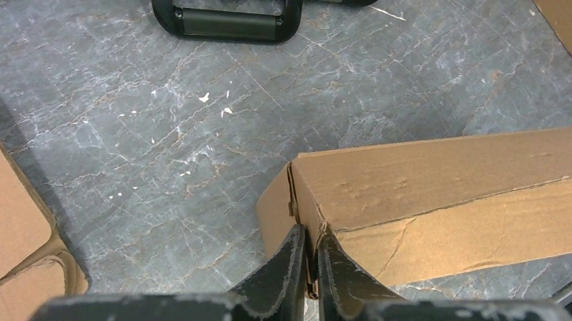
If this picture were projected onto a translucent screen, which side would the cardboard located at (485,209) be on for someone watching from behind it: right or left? left
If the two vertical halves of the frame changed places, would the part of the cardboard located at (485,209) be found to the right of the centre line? no
